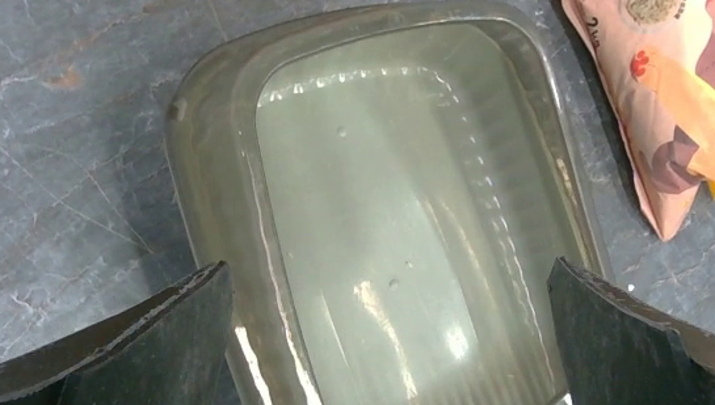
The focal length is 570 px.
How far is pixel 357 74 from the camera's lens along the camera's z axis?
43.3 centimetres

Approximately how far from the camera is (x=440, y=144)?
44.9 cm

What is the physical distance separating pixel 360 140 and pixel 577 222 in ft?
0.562

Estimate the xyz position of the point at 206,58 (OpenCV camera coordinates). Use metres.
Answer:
(-0.081, -0.078, 0.312)

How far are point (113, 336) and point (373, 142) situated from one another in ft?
1.125

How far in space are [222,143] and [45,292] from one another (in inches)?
6.21

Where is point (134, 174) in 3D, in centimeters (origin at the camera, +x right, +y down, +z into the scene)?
(-14.1, -1.8, 37.1)

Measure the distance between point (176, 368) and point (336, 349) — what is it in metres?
0.294

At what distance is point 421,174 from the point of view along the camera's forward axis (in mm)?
440

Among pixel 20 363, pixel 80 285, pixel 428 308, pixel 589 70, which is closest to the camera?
pixel 20 363

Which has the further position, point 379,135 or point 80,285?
point 379,135

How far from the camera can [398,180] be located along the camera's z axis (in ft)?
1.417

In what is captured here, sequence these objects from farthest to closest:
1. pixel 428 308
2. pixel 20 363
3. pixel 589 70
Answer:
pixel 589 70
pixel 428 308
pixel 20 363

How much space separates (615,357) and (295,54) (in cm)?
22.9

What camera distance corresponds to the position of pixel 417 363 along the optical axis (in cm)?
41.5

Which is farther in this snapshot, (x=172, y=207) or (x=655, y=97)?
(x=655, y=97)

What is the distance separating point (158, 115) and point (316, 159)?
109mm

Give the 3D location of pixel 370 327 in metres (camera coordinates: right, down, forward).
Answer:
(0.010, 0.089, 0.408)

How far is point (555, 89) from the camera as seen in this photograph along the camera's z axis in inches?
14.87

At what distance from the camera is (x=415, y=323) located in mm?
420

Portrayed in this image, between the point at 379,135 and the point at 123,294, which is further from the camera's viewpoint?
the point at 379,135

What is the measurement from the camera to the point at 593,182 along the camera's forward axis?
0.499 meters

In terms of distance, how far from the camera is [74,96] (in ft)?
1.203
